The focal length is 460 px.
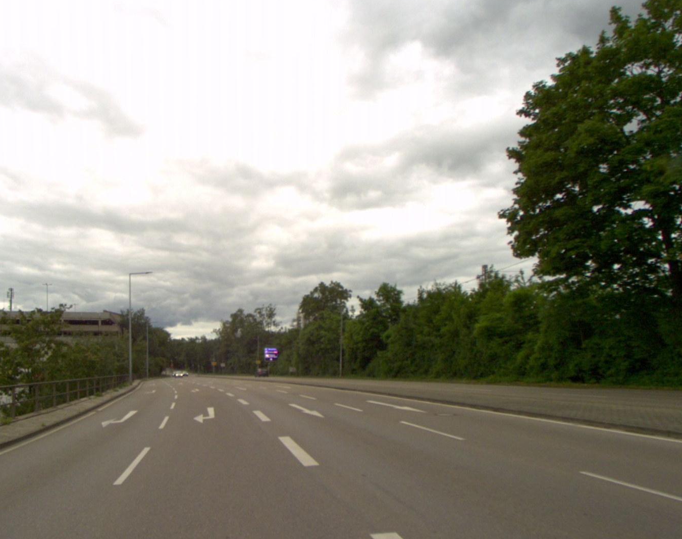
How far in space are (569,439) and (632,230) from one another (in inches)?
460

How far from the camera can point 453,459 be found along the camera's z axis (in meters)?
8.76

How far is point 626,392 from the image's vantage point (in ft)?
77.9

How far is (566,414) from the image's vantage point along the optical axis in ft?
48.1

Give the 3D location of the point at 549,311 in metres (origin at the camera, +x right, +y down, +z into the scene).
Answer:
(10.48, 2.50, 27.86)

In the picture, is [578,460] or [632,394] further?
[632,394]

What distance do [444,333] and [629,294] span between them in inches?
460

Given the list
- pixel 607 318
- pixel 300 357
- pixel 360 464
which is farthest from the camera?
pixel 300 357

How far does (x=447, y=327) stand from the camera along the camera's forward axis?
37014mm

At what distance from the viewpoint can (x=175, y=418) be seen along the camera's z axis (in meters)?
14.3

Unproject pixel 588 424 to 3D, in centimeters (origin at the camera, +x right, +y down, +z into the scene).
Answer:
(583, 386, 1255)

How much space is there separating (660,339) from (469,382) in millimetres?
11445

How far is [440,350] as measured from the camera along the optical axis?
37.3 metres

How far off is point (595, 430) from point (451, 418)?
4.18 m

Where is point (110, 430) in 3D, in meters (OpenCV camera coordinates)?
(-6.53, 4.43, 11.64)

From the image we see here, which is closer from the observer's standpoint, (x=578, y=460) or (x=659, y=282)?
(x=578, y=460)

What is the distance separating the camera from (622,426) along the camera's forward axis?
40.3ft

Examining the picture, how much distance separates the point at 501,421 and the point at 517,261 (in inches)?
515

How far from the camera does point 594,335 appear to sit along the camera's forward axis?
28.3 m

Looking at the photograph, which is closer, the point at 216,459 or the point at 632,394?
the point at 216,459

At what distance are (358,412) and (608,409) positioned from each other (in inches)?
308

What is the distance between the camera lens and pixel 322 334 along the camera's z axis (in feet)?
180

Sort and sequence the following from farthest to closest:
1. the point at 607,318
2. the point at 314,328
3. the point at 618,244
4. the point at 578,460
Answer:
the point at 314,328 > the point at 607,318 > the point at 618,244 > the point at 578,460
